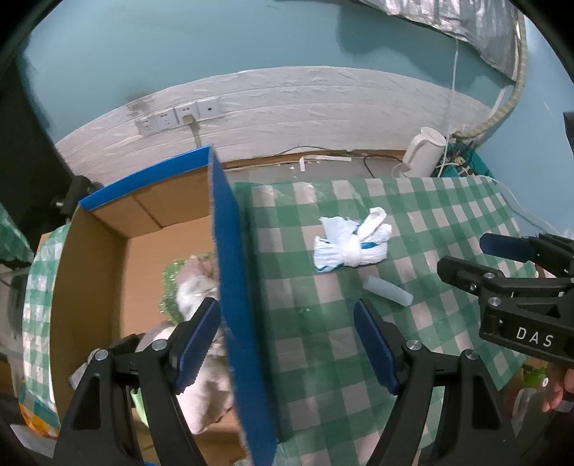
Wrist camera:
The nearer to the camera, of point (444, 197) and the cardboard box seen at (108, 272), is the cardboard box seen at (108, 272).
The extra depth of point (387, 93) over point (165, 344) is 21.7 in.
The distance from point (387, 93) to the cardboard box seen at (108, 272) is 37.9 in.
